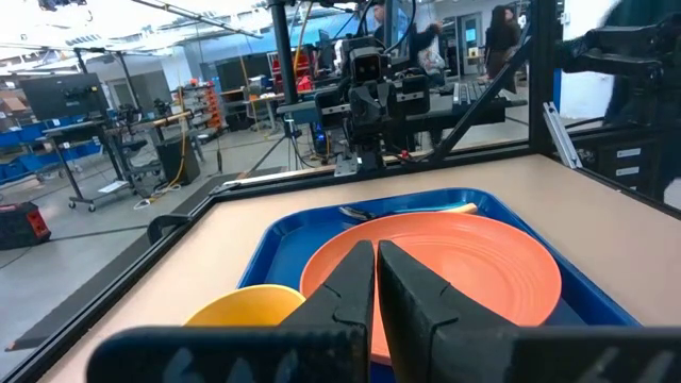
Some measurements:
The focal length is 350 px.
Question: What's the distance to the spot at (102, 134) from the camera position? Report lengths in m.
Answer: 4.013 metres

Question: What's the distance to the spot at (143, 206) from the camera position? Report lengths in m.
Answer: 3.746 metres

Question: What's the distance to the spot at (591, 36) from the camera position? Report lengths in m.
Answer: 0.950 metres

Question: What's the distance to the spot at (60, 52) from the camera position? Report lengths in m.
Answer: 4.404 metres

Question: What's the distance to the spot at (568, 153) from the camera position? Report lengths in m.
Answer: 0.672 metres

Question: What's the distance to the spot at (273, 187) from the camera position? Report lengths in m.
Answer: 0.874 metres

